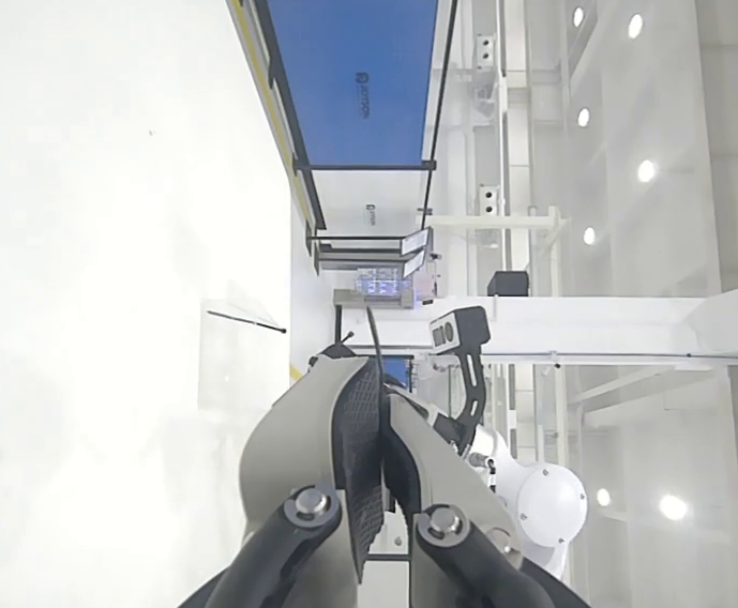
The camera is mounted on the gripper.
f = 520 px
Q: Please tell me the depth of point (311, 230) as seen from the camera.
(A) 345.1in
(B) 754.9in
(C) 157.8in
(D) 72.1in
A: C
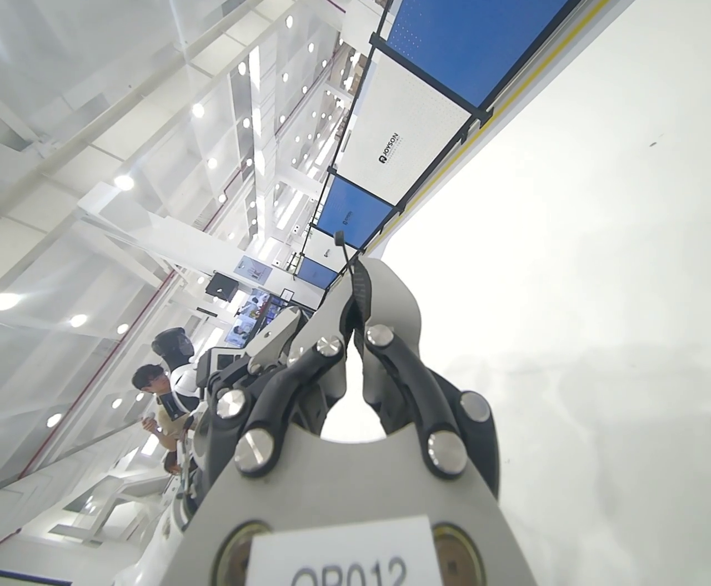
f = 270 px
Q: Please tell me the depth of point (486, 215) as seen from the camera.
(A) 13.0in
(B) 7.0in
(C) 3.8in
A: A
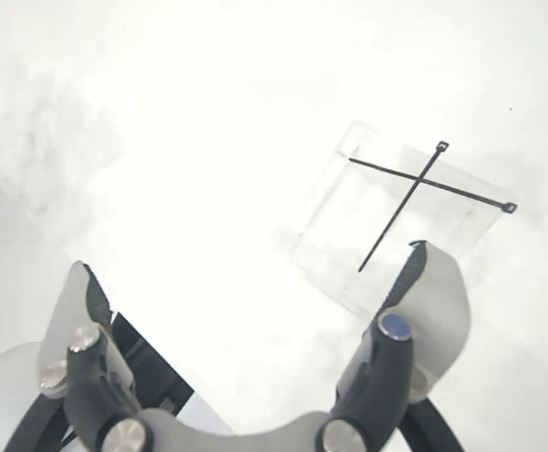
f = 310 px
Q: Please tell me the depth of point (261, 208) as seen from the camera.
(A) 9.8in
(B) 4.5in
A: A
